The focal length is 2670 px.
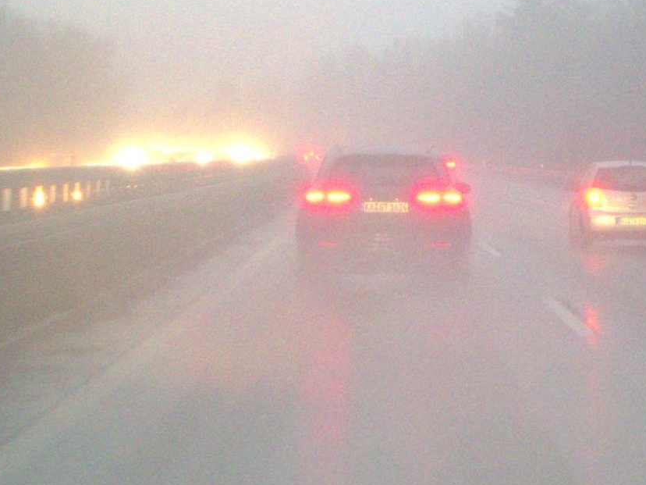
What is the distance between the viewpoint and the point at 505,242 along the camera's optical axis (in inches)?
1067

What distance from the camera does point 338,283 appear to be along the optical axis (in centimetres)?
2699

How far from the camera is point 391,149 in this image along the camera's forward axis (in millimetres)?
27036

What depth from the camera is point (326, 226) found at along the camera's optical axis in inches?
1062

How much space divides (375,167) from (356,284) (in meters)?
1.19

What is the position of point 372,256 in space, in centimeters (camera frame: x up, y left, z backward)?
(-14, -50, -2694)

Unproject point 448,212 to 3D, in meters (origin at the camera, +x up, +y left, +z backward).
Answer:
(0.30, -1.26, -26.95)

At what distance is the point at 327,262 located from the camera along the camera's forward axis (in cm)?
2694

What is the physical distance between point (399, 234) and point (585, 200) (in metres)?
14.8

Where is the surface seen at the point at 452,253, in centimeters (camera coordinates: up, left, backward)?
(-11, -130, -2697)

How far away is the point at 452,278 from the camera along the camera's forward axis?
26.9m

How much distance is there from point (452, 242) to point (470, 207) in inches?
15.9

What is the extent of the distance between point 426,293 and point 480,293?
1.78 ft

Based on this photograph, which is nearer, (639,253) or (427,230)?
(427,230)

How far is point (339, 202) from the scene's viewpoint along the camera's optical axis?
89.1 ft

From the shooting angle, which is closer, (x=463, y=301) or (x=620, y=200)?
(x=463, y=301)

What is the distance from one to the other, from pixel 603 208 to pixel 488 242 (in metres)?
14.6

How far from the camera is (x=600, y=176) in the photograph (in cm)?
4129

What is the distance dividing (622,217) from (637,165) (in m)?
0.85

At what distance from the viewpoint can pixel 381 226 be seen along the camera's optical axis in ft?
88.4

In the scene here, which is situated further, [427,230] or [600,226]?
[600,226]
